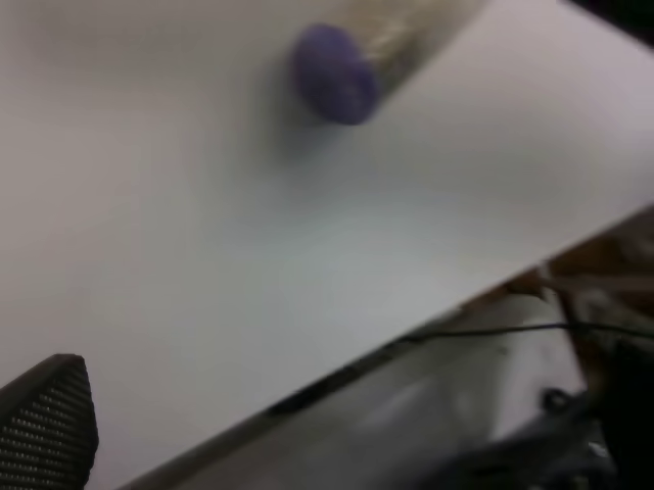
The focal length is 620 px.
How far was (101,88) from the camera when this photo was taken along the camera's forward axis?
329 millimetres

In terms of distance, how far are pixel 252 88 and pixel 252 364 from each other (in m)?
0.160

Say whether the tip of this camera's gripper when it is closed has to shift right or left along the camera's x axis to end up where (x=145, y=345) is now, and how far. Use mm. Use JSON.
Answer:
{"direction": "left", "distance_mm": 101}

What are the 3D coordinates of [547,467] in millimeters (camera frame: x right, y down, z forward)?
(137, 139, 396)

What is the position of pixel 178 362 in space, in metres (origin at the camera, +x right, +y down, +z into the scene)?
(-0.082, 0.063, 0.338)

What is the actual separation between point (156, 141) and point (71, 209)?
0.057 meters

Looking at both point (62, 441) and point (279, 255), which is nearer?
point (62, 441)

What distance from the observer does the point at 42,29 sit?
319 mm

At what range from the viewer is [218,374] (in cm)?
34.7

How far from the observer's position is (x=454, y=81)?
0.418 m

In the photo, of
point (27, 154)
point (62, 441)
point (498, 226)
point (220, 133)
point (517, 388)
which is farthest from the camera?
point (517, 388)

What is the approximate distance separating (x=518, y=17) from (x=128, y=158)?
28.7cm

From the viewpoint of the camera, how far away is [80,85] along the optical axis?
325mm

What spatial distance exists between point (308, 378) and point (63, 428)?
267mm

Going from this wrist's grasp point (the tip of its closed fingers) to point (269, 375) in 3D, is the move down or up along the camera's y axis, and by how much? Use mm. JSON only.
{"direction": "down", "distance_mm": 46}

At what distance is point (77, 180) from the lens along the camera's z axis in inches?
12.66

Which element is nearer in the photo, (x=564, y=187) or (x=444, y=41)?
(x=444, y=41)

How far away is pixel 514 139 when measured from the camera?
17.09 inches

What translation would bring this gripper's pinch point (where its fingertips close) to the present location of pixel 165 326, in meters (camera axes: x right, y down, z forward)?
(-0.092, 0.015, 0.216)

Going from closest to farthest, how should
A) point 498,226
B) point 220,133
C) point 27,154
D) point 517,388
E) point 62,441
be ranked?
point 62,441, point 27,154, point 220,133, point 498,226, point 517,388

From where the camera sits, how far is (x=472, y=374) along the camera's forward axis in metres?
0.586

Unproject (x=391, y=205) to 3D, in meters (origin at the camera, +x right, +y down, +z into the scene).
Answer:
(0.039, -0.026, 0.396)

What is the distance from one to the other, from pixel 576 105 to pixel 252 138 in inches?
9.75

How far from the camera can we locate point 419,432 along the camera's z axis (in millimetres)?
568

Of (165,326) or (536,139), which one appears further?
(536,139)

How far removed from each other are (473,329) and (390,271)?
0.831 ft

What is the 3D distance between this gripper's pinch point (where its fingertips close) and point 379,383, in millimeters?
454
